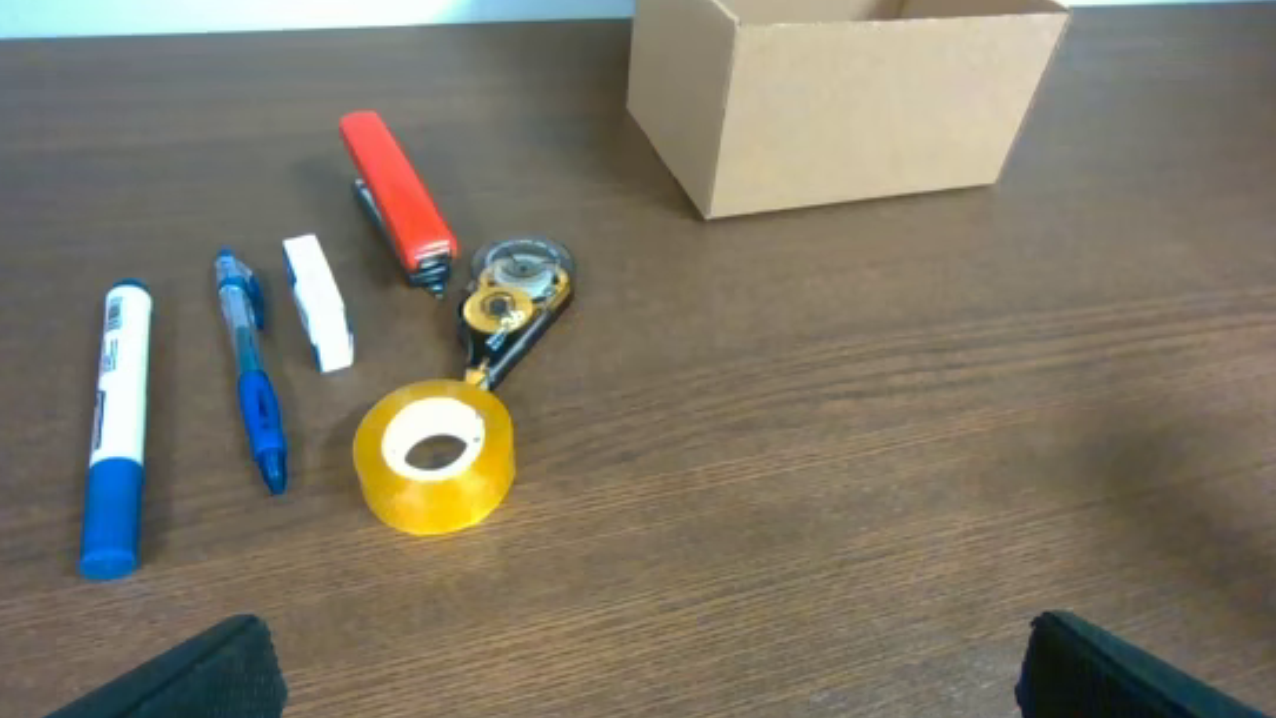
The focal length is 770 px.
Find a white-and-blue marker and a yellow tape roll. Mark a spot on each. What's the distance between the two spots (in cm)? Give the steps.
White-and-blue marker: at (111, 497), depth ~ 24.1 cm
Yellow tape roll: at (432, 497), depth ~ 25.0 cm
Difference across the image ~ 10.0 cm
Depth difference = 25.0 - 24.1 = 0.9 cm
Total distance = sqrt(difference across the image**2 + depth difference**2) = sqrt(10.0**2 + 0.9**2) = 10.0 cm
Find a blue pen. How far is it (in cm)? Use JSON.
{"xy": [243, 309], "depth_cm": 31.2}
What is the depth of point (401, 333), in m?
0.326
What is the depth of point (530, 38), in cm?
54.8
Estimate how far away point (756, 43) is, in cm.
33.9
